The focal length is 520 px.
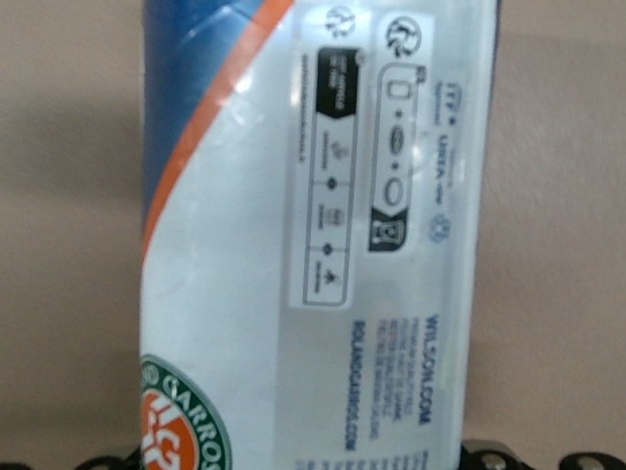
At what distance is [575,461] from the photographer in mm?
105

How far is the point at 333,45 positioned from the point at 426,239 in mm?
35

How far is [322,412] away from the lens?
0.287 ft

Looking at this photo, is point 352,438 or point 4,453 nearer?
point 352,438

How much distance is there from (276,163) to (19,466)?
0.289 ft

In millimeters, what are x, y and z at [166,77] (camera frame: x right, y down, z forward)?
(-24, -26, 85)

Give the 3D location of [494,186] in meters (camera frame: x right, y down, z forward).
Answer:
(0.060, -0.016, 0.169)

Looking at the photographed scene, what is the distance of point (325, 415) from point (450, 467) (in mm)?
32

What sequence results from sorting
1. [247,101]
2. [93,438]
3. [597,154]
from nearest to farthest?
[247,101], [597,154], [93,438]

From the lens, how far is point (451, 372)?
97mm

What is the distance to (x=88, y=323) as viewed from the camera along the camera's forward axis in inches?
7.27

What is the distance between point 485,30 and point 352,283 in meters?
0.049

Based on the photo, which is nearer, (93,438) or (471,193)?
(471,193)

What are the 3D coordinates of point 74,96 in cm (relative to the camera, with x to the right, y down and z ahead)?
(-7.8, -4.5, 17.2)

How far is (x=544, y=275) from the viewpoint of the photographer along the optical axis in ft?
0.566

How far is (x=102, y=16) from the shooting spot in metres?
0.168

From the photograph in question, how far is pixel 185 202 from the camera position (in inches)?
3.40

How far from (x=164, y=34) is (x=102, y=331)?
129 mm

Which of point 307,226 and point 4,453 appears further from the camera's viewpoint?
point 4,453

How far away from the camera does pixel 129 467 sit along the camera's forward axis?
0.377ft

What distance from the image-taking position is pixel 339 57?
78 mm

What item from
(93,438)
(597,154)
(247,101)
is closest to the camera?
(247,101)

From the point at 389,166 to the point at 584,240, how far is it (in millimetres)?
119
